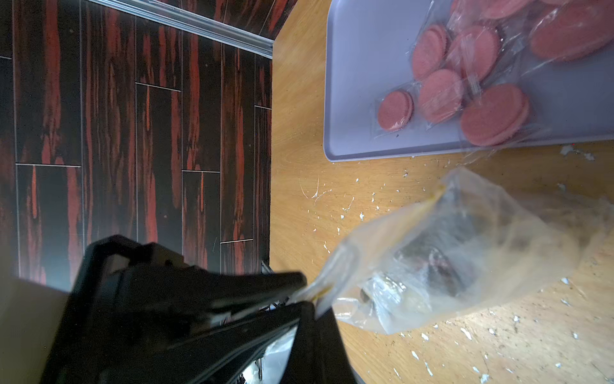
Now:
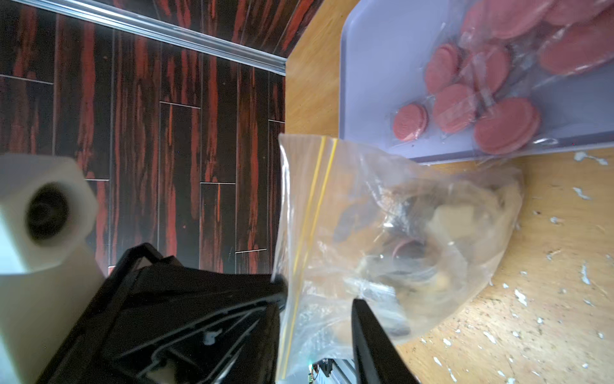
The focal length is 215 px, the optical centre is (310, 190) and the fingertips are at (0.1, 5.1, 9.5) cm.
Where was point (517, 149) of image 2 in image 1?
[505, 140]
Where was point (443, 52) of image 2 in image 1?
[431, 35]
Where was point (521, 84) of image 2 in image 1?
[510, 70]
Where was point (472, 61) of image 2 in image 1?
[460, 44]
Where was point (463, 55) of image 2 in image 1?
[451, 37]
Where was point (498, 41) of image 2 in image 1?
[488, 22]
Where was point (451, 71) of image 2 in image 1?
[438, 55]
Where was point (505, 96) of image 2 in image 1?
[492, 83]
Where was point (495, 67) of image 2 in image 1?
[484, 50]
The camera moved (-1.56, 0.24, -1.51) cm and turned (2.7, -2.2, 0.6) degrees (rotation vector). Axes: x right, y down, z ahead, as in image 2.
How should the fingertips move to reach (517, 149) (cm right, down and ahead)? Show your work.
Match in image 1: (505, 140)
Lens distortion: small
With the camera's turn undone = (505, 140) rotated by (-2.7, 2.2, -0.6) degrees = (518, 147)
Shift in y = 147 - 149 = -2 px, too small to triangulate
Estimated depth: about 17.6 cm
Right of the camera: about 17.0 cm
Down from the camera: about -3.1 cm
Offset = (right, down, depth) - fingertips = (17.0, -3.1, 17.6) - (0.1, 5.1, 9.5) = (16.9, -8.2, 8.1) cm
Between the fingers? no
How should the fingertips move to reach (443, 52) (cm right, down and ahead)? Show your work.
Match in image 1: (431, 35)
Lens distortion: small
With the camera's turn undone = (431, 35) rotated by (-2.7, 2.2, -0.6) degrees = (436, 45)
Shift in x = 436 - 443 = -7 px, too small to triangulate
Estimated depth: about 22.8 cm
Right of the camera: about 14.1 cm
Down from the camera: about -13.6 cm
Offset = (right, down, depth) - fingertips = (14.1, -13.6, 22.8) - (0.1, 5.1, 9.5) = (14.0, -18.7, 13.3) cm
Between the fingers? no
